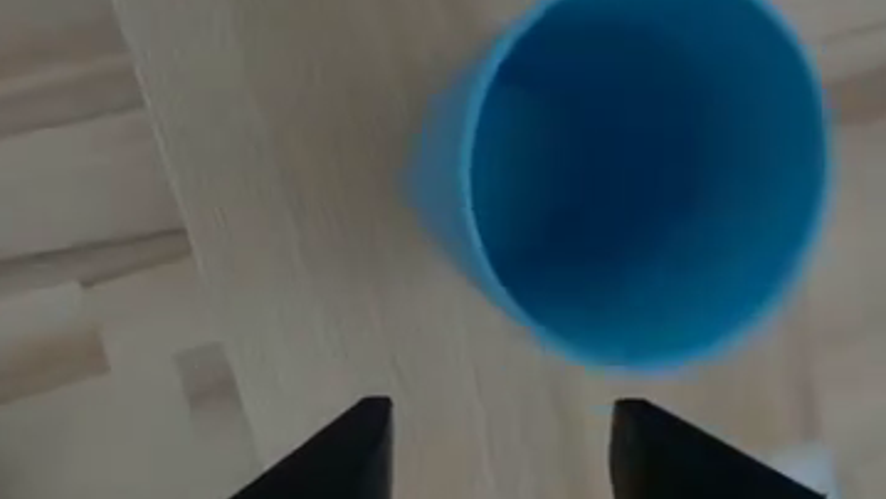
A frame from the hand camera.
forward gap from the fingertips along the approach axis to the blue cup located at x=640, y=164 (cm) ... 11.5
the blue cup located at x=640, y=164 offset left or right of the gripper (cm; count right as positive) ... +4.4
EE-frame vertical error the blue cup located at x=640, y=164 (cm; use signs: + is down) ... -1.8
